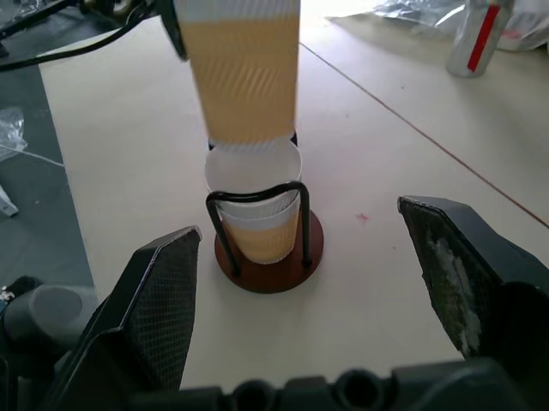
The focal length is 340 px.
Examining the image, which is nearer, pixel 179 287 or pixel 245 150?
pixel 179 287

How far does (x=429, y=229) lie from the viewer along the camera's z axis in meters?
0.082

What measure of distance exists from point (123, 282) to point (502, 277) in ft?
0.236

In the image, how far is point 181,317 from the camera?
0.268ft

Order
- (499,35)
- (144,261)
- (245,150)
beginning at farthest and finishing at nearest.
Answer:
(499,35)
(245,150)
(144,261)

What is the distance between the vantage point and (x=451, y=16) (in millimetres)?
455

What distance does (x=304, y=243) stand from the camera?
10.54 inches

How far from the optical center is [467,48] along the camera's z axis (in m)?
0.426

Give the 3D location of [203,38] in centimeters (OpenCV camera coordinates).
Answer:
(-2.8, -7.1, 14.2)

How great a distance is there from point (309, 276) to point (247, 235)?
0.080 meters

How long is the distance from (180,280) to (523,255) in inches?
2.91

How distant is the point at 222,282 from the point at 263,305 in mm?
41

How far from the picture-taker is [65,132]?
43.0cm

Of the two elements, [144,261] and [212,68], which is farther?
[212,68]

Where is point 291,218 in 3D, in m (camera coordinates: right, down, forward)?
(0.015, 0.010, 0.241)

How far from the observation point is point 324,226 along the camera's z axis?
329mm

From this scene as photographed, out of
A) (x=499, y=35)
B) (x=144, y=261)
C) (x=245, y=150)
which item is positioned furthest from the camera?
(x=499, y=35)

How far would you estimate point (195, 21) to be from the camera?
137 millimetres

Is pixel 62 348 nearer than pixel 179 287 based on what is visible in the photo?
No

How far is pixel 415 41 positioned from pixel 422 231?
56.7 cm

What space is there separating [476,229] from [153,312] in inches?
2.71

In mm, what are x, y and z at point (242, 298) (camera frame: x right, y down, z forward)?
(-23, 78, 285)

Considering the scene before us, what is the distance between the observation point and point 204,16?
0.135m
